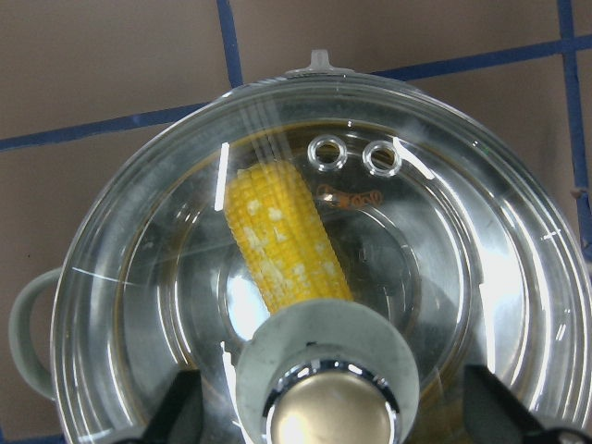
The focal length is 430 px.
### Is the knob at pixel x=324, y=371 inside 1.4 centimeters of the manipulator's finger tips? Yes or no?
No

